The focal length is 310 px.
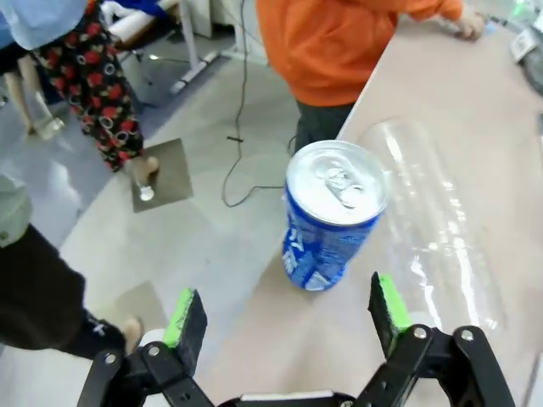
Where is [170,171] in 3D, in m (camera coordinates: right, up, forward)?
(-0.480, 0.174, 1.389)

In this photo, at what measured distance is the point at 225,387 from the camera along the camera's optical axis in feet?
0.671

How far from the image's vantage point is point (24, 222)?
34.8cm

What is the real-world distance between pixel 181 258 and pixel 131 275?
0.746 feet

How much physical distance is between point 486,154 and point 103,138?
1205 millimetres

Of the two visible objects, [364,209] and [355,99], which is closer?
[364,209]

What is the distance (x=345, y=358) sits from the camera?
0.214 meters

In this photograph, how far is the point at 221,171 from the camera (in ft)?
4.536

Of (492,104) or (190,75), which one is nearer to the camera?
(492,104)

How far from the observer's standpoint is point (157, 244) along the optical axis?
3.937ft

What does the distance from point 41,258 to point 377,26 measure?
755 millimetres

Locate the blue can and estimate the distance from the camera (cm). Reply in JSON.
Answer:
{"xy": [333, 216], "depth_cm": 13.8}

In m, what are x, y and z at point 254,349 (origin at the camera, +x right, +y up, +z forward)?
(-0.014, -0.109, 0.220)

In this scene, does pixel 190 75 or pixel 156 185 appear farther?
pixel 190 75

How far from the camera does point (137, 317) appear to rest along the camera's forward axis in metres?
1.038

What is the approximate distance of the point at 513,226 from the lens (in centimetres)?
27.2

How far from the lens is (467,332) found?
0.274ft

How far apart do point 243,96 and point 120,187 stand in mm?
842
